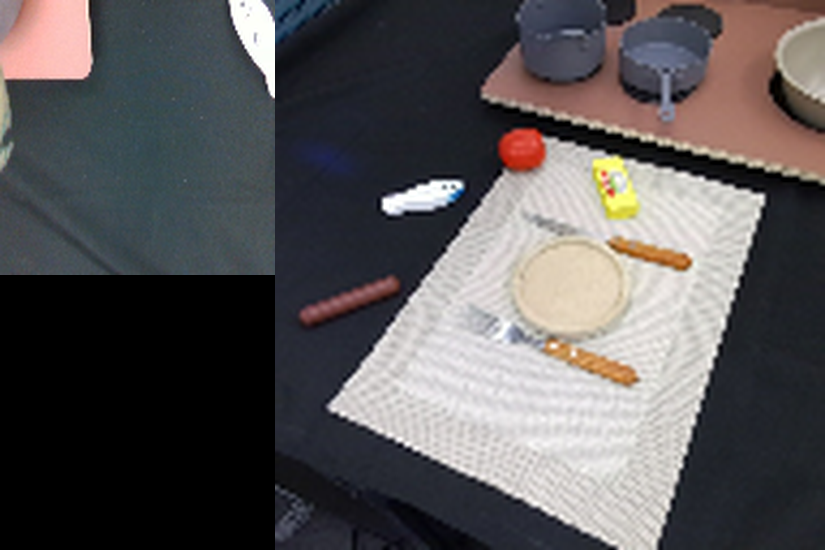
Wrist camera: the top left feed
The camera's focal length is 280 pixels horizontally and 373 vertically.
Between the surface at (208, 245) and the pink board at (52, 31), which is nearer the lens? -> the pink board at (52, 31)
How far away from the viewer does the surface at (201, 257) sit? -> 39.1 centimetres
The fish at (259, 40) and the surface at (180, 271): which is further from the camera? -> the surface at (180, 271)
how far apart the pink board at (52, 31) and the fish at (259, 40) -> 20.6 centimetres
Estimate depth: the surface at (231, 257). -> 39.3 centimetres
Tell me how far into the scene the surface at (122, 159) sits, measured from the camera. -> 33.9 centimetres
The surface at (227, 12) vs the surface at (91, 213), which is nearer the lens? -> the surface at (227, 12)
